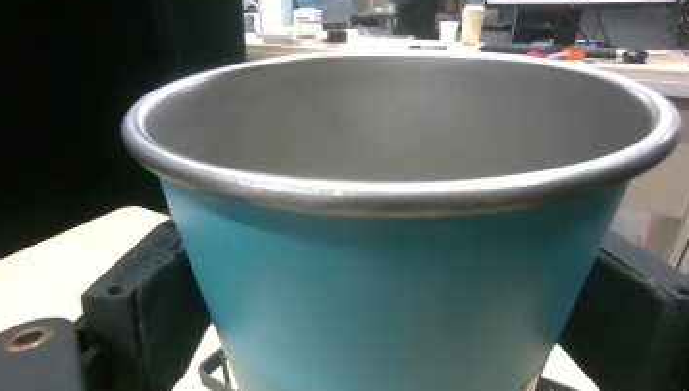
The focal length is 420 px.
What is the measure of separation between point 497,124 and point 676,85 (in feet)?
4.55

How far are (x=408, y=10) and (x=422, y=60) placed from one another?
137.68 inches

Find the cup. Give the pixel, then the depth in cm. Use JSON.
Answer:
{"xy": [399, 262], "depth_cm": 4.6}

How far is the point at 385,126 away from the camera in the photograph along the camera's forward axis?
0.13 meters

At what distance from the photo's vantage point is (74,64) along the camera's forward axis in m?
1.07

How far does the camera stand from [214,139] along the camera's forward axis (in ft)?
0.31

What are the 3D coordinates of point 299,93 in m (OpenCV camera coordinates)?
(-0.013, -0.028, 0.117)

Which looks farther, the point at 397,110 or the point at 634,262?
the point at 397,110

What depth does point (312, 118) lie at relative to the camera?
123 mm

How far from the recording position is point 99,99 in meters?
1.16

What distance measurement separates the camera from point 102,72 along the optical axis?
1.16 meters

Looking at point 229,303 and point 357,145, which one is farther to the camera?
point 357,145

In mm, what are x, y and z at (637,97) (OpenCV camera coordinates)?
(48, -16, 69)

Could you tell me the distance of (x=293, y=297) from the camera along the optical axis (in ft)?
0.17

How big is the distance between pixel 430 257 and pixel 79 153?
4.300ft

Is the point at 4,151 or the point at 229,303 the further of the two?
the point at 4,151

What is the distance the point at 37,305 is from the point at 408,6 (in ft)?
11.04

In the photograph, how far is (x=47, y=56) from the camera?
3.253 feet
